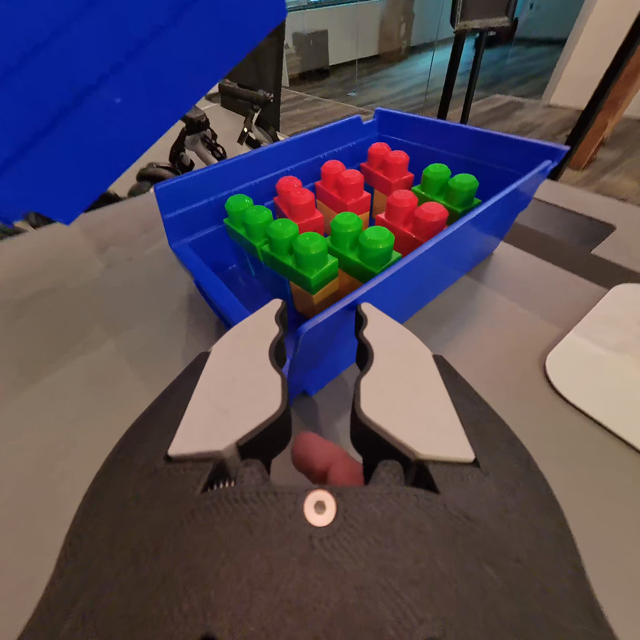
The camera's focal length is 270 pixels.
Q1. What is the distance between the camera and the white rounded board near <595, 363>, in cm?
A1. About 20.6 cm

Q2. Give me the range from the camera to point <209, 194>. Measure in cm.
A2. About 25.3 cm

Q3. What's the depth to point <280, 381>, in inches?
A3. About 3.2 in

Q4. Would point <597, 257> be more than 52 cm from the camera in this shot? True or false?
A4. False

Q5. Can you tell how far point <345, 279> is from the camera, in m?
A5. About 0.218 m

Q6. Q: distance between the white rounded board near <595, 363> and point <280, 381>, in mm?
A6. About 256 mm

